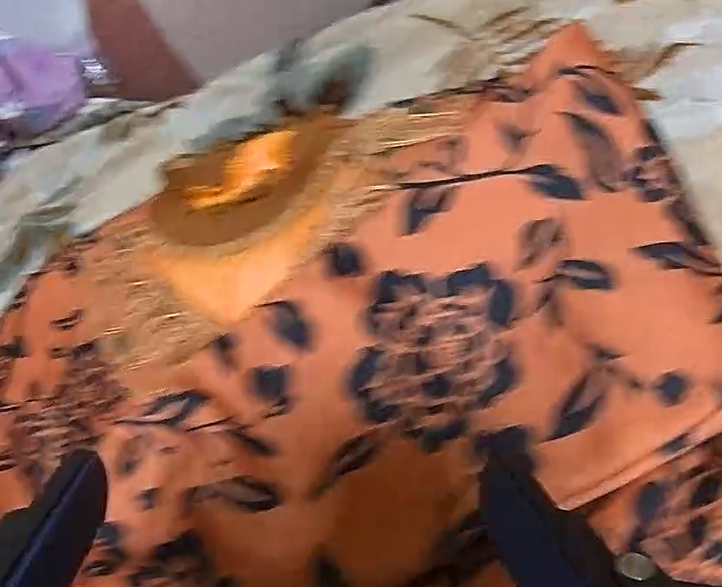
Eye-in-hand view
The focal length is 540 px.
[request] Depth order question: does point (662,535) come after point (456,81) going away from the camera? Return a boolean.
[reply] false
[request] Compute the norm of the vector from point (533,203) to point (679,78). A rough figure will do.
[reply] 5 inches
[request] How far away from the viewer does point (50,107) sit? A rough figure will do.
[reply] 18 inches
